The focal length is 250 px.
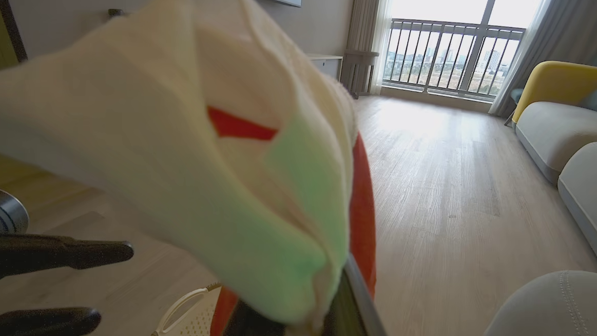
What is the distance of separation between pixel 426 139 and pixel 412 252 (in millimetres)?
1379

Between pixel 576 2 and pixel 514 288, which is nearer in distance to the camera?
pixel 514 288

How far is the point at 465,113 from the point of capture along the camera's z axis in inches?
116.95

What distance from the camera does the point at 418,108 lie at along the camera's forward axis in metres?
3.02

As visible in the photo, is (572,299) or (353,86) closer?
(572,299)

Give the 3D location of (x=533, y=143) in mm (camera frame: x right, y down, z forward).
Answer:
(1633, -169, 1699)

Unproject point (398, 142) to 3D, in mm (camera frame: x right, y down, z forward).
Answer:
(753, -195, 1911)

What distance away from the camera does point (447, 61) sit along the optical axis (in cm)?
348.2

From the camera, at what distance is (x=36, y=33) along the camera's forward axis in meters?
1.02

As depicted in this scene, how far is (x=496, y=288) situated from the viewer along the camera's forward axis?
29.94 inches

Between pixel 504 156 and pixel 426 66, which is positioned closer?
pixel 504 156

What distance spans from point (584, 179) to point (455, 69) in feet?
9.67

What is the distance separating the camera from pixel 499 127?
2492 millimetres

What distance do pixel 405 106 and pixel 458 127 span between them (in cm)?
80.3

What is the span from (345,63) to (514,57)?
2.05 meters

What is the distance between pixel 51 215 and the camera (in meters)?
0.95

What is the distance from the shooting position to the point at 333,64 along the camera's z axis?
2520mm

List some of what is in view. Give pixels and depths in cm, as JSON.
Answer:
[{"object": "floor", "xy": [462, 186], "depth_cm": 134.3}]
